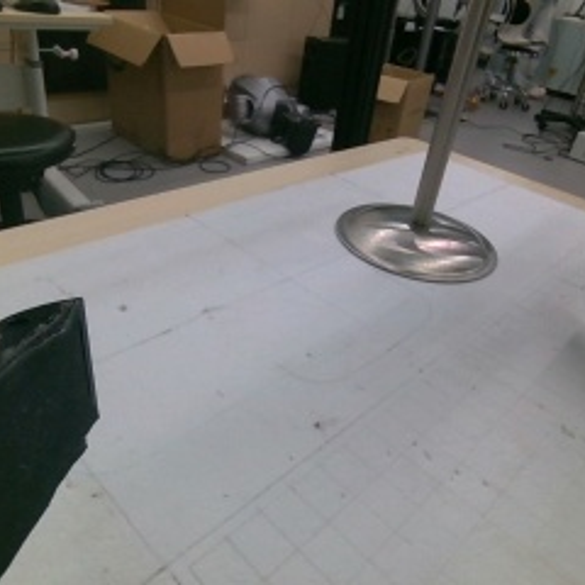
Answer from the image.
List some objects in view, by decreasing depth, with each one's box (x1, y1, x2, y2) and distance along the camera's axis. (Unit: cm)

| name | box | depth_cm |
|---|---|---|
| office chair | [475, 0, 546, 112] | 391.0 |
| black computer tower | [297, 37, 349, 110] | 313.3 |
| cardboard box | [370, 63, 434, 141] | 268.2 |
| cardboard box | [88, 0, 234, 161] | 211.3 |
| metal utensil stand | [336, 0, 497, 283] | 47.6 |

